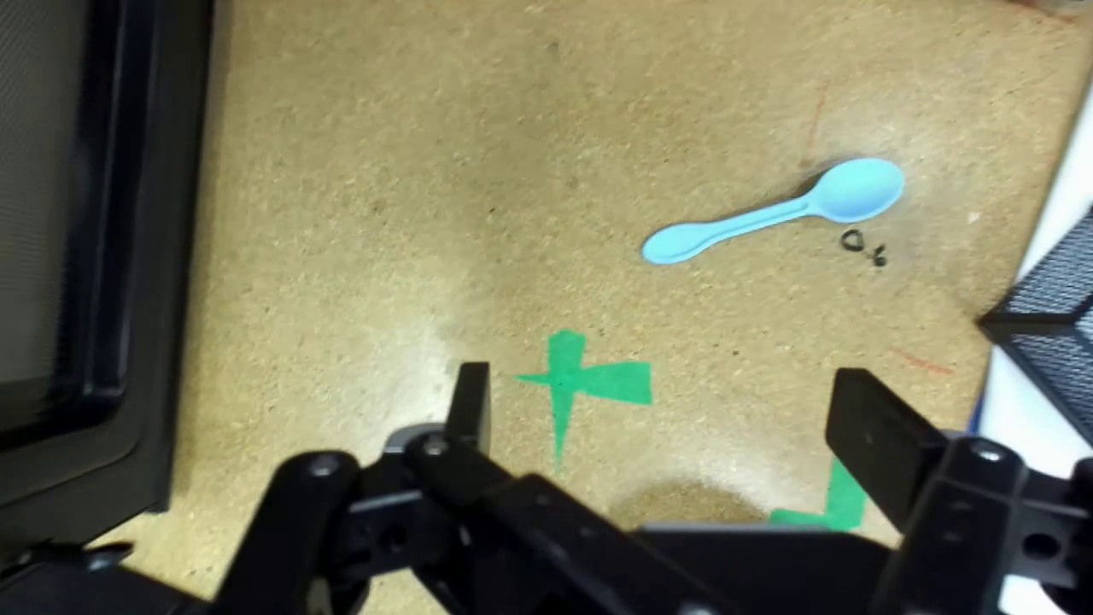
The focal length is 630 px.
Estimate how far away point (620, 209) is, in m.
0.34
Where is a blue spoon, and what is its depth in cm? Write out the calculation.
Position in the image: (859, 189)
Endpoints: (647, 260), (903, 174)
Apparent size = sqrt((903 - 647)**2 + (260 - 174)**2) = 270 px
Actual size ~ 14.4 cm
Depth = focal length * actual size / apparent size = 630 * 14.4 / 270 = 33.6 cm
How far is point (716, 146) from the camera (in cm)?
34.0
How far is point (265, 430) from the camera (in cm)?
32.6
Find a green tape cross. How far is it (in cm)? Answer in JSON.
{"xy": [616, 381], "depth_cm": 33.8}
